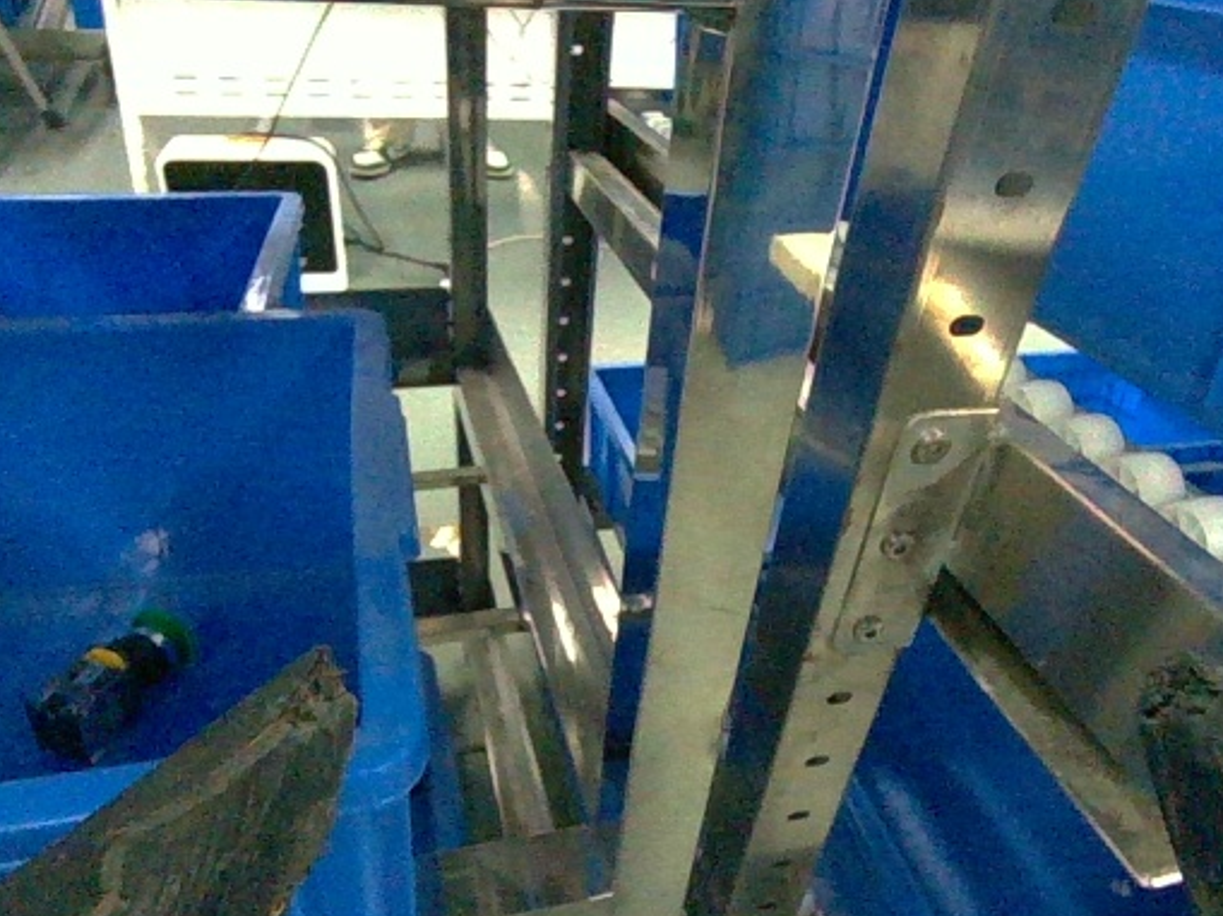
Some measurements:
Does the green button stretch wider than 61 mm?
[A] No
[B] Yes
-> [A] No
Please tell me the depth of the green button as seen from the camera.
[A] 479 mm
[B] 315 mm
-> [A] 479 mm
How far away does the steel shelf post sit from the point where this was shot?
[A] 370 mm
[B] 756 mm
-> [A] 370 mm
